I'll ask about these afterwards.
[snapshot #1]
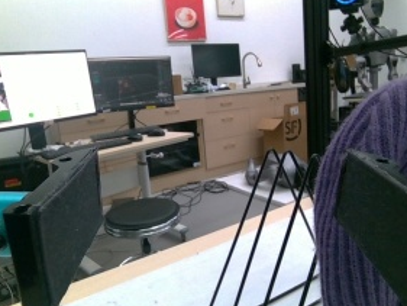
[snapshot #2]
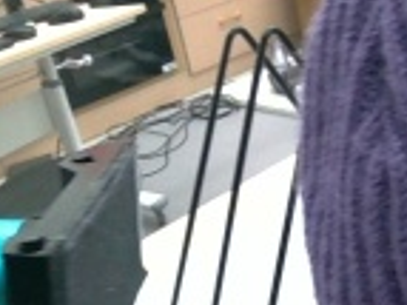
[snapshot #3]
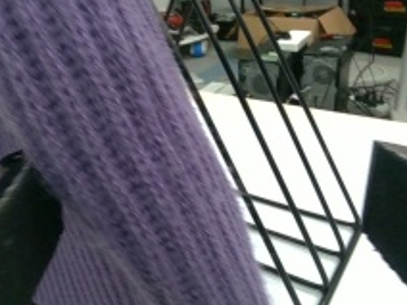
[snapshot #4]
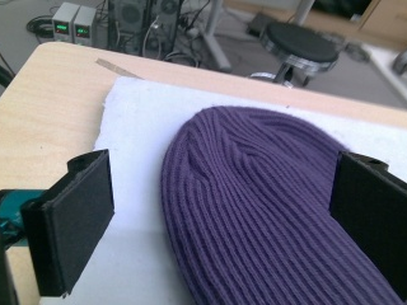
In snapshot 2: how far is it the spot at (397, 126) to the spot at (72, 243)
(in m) 0.06 meters
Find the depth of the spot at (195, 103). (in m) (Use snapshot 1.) 2.95 meters
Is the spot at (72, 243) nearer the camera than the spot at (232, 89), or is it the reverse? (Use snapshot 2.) The spot at (72, 243)
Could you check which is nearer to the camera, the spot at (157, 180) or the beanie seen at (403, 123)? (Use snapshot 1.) The beanie seen at (403, 123)
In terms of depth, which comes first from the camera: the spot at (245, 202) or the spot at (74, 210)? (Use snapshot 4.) The spot at (74, 210)
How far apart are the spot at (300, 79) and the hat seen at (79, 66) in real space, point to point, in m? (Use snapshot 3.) 1.72 meters
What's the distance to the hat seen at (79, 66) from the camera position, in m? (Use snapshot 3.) 0.09 meters
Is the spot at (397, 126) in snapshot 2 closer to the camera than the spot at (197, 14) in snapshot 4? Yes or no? Yes
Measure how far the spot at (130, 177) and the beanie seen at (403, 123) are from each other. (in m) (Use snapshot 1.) 2.03 meters
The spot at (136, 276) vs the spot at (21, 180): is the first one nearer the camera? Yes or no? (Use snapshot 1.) Yes
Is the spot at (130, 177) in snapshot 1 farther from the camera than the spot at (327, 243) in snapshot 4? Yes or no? Yes
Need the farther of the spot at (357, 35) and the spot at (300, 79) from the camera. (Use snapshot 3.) The spot at (357, 35)
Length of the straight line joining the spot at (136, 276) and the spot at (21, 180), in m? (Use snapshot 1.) 2.41 meters
